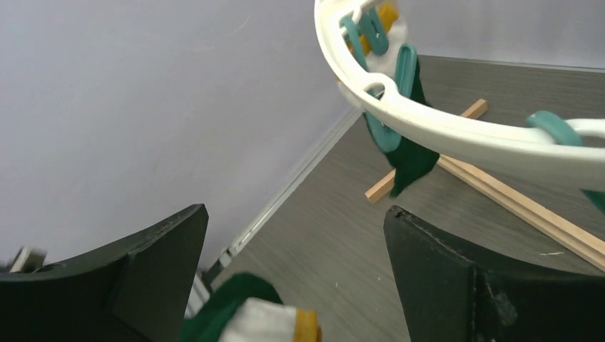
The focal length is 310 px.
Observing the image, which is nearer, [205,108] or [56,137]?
[56,137]

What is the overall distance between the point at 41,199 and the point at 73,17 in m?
0.281

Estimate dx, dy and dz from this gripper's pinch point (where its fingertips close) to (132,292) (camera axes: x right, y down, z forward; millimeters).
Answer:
(-43, 14, -65)

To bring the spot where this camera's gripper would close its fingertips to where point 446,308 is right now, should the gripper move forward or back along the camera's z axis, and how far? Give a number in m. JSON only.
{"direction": "back", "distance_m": 0.063}

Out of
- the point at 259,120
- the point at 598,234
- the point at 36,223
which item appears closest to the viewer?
the point at 598,234

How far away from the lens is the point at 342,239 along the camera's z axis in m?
0.539

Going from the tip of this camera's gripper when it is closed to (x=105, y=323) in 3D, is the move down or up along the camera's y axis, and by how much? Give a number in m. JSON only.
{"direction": "down", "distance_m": 0.018}

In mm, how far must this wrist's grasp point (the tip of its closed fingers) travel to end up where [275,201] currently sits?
543

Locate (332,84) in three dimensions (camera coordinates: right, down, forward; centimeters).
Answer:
(7.9, -21.5, 73.3)

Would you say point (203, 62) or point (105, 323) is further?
point (203, 62)

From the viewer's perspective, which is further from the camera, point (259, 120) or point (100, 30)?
point (259, 120)

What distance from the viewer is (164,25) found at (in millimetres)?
498

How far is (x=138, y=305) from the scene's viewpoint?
0.088 metres

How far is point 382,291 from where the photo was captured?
1.491 feet

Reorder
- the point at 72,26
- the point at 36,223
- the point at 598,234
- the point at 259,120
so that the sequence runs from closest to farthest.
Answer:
the point at 598,234 < the point at 72,26 < the point at 36,223 < the point at 259,120

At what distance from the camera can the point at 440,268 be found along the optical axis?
9.0 centimetres

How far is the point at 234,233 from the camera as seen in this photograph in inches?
28.36

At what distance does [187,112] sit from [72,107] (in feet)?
0.573

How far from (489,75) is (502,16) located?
10.4cm

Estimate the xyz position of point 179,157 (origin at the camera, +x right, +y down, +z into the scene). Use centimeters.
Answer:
(-22.7, -3.4, 58.7)

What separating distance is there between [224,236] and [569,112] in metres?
0.683

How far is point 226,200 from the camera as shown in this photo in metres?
0.679

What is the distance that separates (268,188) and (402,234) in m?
0.620

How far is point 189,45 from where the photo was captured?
530 mm

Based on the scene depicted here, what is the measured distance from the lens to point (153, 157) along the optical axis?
1.836 feet

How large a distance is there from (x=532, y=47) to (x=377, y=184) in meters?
0.384

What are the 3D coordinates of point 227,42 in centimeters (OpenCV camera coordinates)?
(-13.1, -24.3, 56.4)
